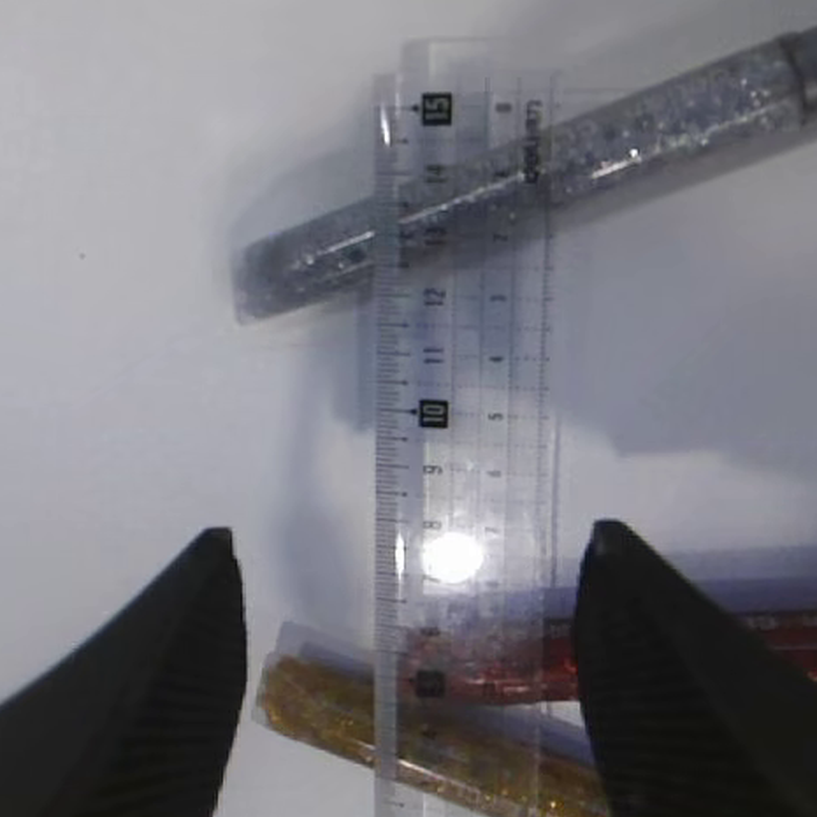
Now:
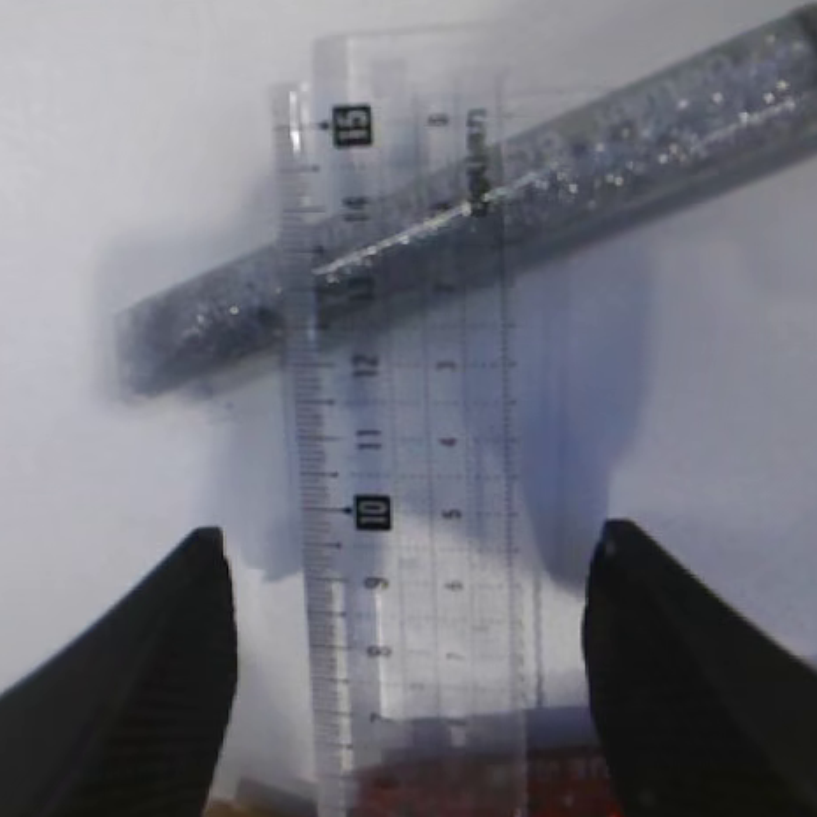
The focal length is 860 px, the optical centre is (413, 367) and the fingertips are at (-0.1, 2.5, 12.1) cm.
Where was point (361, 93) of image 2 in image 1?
[442, 86]
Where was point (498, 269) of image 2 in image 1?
[543, 224]
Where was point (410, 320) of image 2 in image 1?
[472, 262]
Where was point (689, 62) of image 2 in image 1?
[698, 71]
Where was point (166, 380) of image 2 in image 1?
[274, 305]
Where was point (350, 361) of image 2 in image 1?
[423, 293]
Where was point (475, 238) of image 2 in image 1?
[526, 199]
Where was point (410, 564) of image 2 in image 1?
[461, 456]
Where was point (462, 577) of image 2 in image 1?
[501, 467]
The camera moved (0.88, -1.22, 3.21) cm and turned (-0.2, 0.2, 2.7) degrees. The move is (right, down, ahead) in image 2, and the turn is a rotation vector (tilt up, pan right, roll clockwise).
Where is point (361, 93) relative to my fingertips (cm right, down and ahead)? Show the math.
Match in image 1: (442, 86)
Lens distortion: small
Without the rotation = (442, 86) rotated by (0.2, -0.2, -2.7) degrees = (426, 82)
Shift in x = 426 - 361 = 65 px
Pixels from centre = 426 - 413 = 13 px
Depth = (focal length · move right - pixels from centre · move ahead) / shift = (860 · 0.88 - 13 · 3.21) / 65 = (756.8 - 41.73) / 65 = 715.07 / 65 = 11.0 cm
Right of the camera = (x - centre x) · depth / focal length = (361 - 413) · 11.0 / 860 = -0.7 cm
Down from the camera = (y - centre y) · depth / focal length = (93 - 367) · 11.0 / 860 = -3.5 cm
Offset = (right, down, depth) - fingertips = (-0.7, -3.5, 11.0) - (-0.1, 2.5, 12.1) = (-0.6, -6.0, -1.1) cm
If I closed now, would that point be between the fingertips? no
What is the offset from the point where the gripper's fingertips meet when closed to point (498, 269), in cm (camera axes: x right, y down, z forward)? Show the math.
Match in image 1: (543, 224)
Lens distortion: small
Without the rotation = (543, 224) rotated by (0.2, -0.2, -2.7) degrees = (533, 215)
Shift in y = 215 - 269 = -54 px
Pixels from centre = 215 - 367 = -152 px
Depth = (focal length · move down - pixels from centre · move ahead) / shift = (860 · (-1.22) - (-152) · 3.21) / (-54) = (-1049.2 - (-487.92)) / (-54) = -561.28 / (-54) = 10.4 cm
Right of the camera = (x - centre x) · depth / focal length = (498 - 413) · 10.4 / 860 = 1.0 cm
Down from the camera = (y - centre y) · depth / focal length = (269 - 367) · 10.4 / 860 = -1.2 cm
Offset = (right, down, depth) - fingertips = (1.0, -1.2, 10.4) - (-0.1, 2.5, 12.1) = (1.1, -3.7, -1.7) cm
If I closed now, would that point be between the fingertips? no
